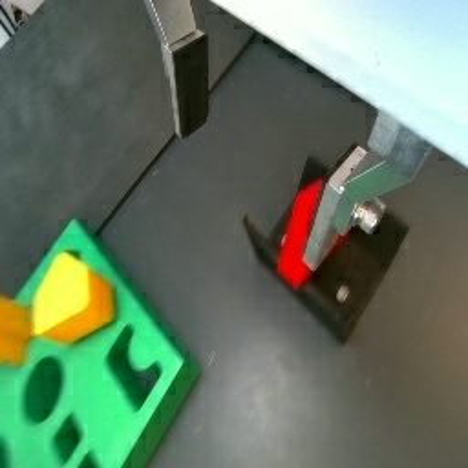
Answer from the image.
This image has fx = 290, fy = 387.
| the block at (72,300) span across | 7.3 cm |
